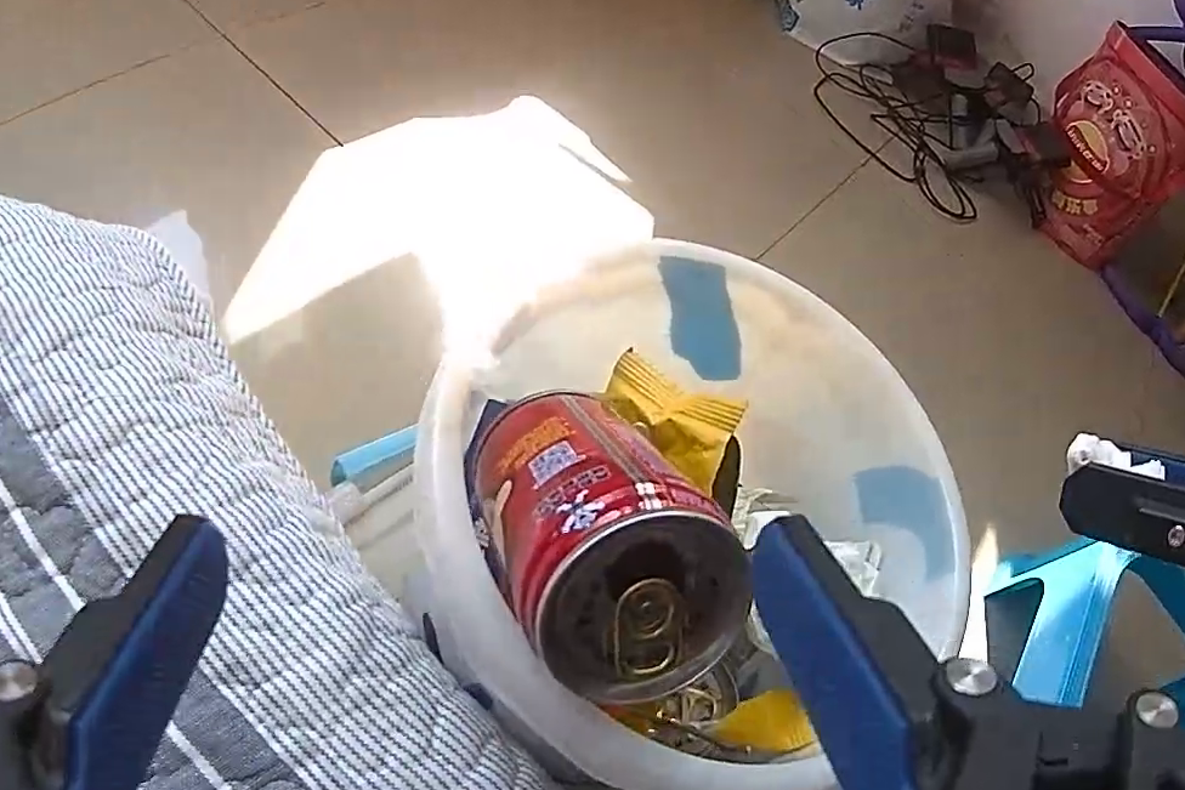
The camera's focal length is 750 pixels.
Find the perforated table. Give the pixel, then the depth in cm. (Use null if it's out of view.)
null
Report the depth value at the red can. (Use null if it's out of view.)
16.4 centimetres
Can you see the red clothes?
nope
Locate a white bin and estimate the distance from the camera (cm). (Use null if it's out of view.)
[820, 414], 29.9 centimetres
